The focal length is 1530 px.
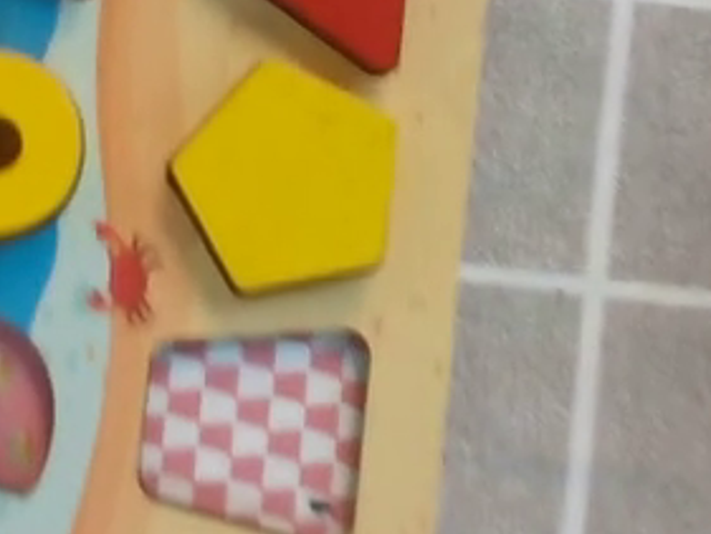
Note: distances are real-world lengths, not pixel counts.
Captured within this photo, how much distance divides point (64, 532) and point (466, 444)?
69 mm

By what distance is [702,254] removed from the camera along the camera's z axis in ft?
0.867

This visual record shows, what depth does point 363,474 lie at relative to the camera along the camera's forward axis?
260 mm

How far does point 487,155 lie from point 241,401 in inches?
2.31

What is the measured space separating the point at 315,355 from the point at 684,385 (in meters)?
0.063

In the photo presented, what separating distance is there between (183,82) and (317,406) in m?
0.059

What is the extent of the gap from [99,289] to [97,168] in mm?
20

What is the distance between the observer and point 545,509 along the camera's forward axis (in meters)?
0.265

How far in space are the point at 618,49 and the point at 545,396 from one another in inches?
2.38

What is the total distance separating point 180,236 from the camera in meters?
0.256

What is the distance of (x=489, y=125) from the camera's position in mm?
262

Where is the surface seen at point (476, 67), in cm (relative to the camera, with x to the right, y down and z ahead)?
(2.0, -3.3, 25.7)

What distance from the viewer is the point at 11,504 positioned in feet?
0.843

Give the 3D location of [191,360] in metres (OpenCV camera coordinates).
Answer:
(-0.027, 0.016, 0.257)

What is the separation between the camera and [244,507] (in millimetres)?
259

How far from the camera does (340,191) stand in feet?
0.820

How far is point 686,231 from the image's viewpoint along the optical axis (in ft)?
0.866

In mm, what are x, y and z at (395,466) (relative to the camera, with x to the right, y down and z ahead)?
(7, 33, 260)
